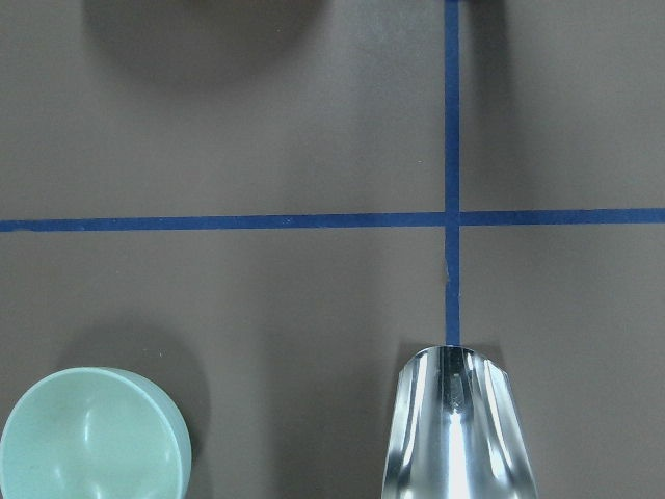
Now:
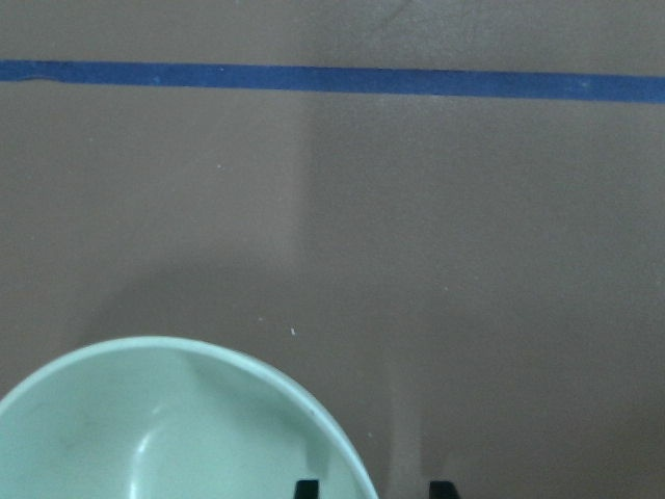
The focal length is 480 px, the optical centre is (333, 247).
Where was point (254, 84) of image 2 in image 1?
[131, 228]
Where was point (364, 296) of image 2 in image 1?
[193, 334]
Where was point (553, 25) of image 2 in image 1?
[273, 191]
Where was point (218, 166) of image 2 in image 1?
[117, 272]
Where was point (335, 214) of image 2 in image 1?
[176, 294]
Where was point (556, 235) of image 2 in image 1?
[280, 297]
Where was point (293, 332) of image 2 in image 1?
[161, 354]
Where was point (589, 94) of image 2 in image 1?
[292, 225]
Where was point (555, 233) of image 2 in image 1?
[279, 296]
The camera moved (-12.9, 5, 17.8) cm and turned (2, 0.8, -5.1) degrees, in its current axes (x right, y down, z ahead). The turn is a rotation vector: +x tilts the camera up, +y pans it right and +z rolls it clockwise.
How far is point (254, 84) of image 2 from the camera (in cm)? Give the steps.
In image 1: (131, 228)
Lens distortion: small
Corrected for the turn = (131, 228) rotated by (-2, -0.8, 5.1) degrees = (125, 226)
Parallax in y = 226 − 84 = 142 px
Pixels from centre = 226 − 247 = -21 px
Depth = (focal length × move down − pixels from centre × move ahead) ÷ parallax = (480 × 5 − (-21) × 17.8) ÷ 142 = (2400 − (-373.8)) ÷ 142 = 2773.8 ÷ 142 = 19.5 cm
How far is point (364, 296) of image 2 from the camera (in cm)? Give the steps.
In image 1: (193, 334)
Lens distortion: small
Corrected for the turn = (193, 334) rotated by (-2, -0.8, 5.1) degrees = (177, 339)
Parallax in x = 177 − 364 = -187 px
Pixels from centre = 177 − 333 = -156 px
Depth = (focal length × move right − pixels from centre × move ahead) ÷ parallax = (480 × (-12.9) − (-156) × 17.8) ÷ (-187) = (-6192 − (-2776.8)) ÷ (-187) = -3415.2 ÷ (-187) = 18.3 cm
